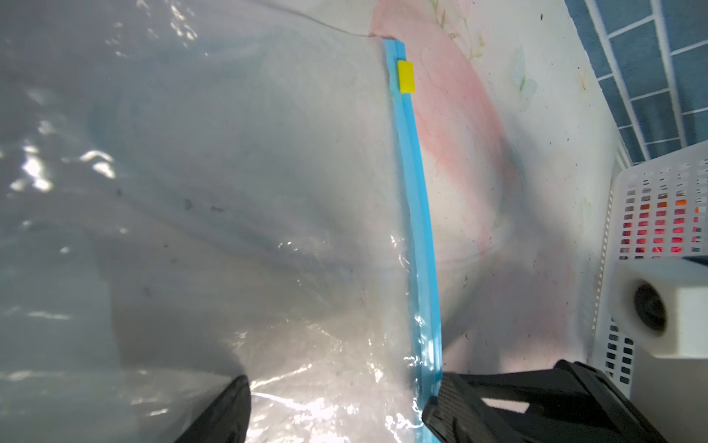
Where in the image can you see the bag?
229,191

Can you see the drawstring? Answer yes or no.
no

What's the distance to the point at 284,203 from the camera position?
10.3 cm or so.

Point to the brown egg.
I can't see the brown egg here.

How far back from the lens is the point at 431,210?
The depth is 15.1 cm.

